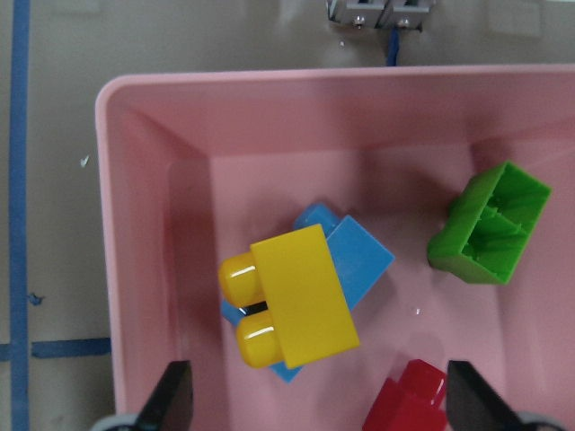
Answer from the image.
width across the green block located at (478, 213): 0.056 m
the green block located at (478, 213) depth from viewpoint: 0.258 m
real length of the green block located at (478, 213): 0.081 m
